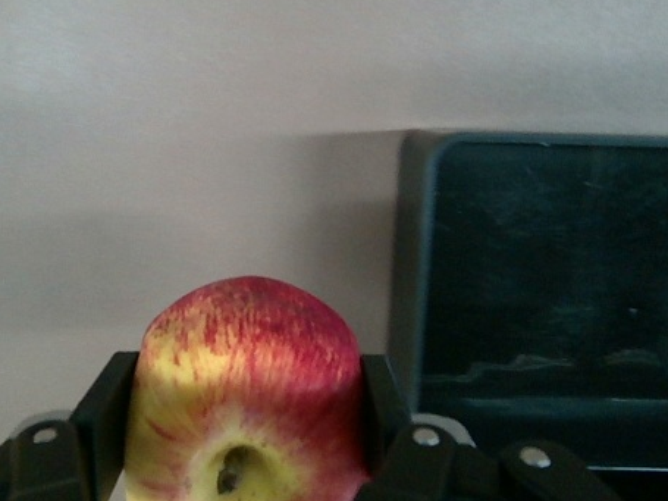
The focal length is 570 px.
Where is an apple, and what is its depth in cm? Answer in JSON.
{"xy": [245, 338], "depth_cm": 13.7}
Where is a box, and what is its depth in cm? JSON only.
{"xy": [574, 268], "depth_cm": 34.3}
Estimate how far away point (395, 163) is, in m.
0.334
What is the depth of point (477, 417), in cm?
36.4
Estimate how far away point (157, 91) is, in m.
0.328
